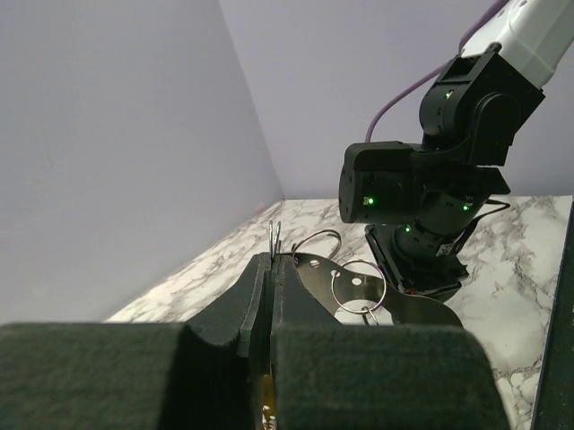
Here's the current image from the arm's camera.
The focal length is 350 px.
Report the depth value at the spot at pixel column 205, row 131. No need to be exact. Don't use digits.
eight hundred ninety-one millimetres
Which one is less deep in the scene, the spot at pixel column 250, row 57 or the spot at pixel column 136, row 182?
the spot at pixel column 136, row 182
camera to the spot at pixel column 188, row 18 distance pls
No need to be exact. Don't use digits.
eight hundred forty millimetres
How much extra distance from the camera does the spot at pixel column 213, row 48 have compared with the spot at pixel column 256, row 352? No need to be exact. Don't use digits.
eight hundred fourteen millimetres
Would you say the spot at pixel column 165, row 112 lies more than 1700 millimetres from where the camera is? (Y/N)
N
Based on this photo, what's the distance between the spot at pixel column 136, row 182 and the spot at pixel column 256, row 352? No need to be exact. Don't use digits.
seven hundred sixty-six millimetres
